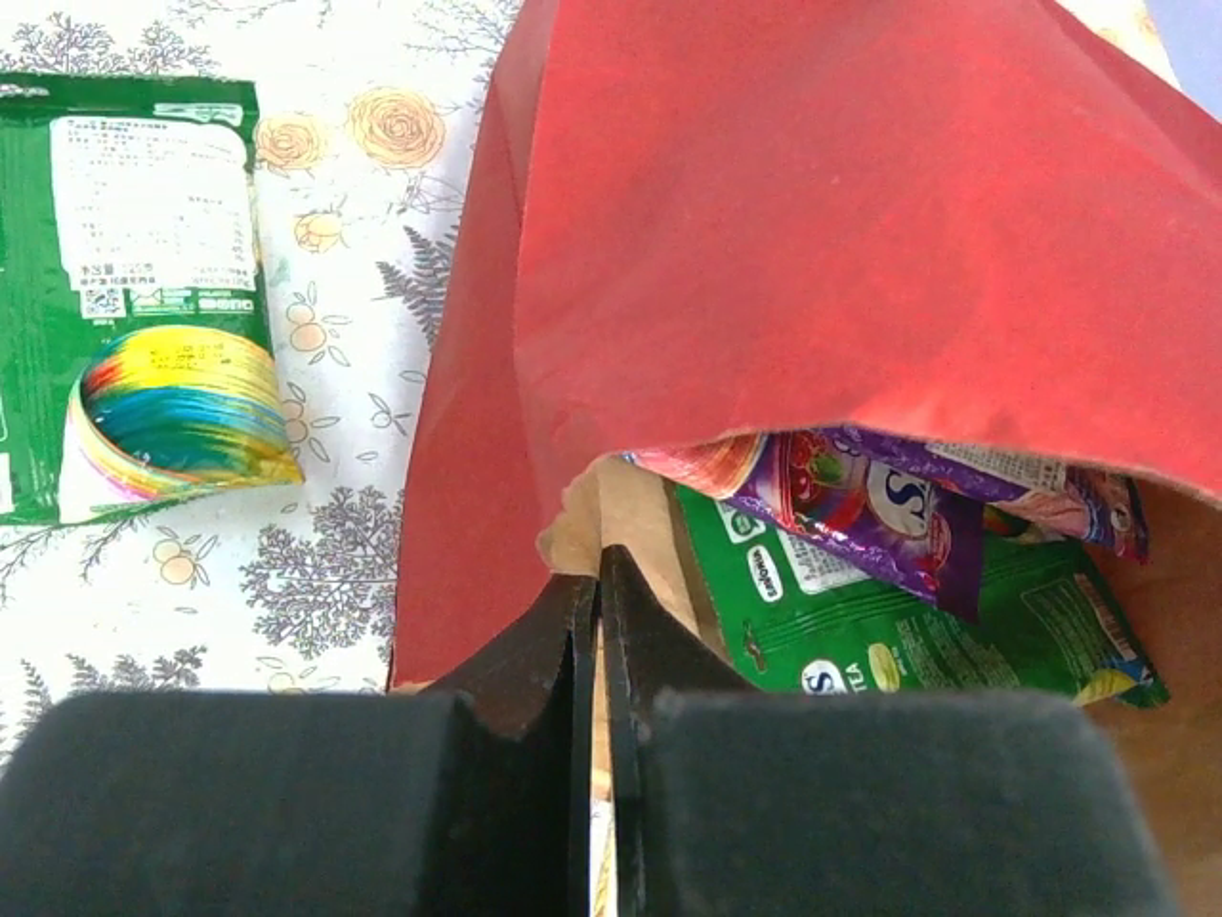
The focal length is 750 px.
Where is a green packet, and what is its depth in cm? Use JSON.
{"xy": [808, 621], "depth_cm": 27.2}
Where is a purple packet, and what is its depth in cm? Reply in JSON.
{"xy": [884, 520], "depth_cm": 26.8}
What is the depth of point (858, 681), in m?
0.267
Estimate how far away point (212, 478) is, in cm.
24.1
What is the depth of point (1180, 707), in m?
0.255
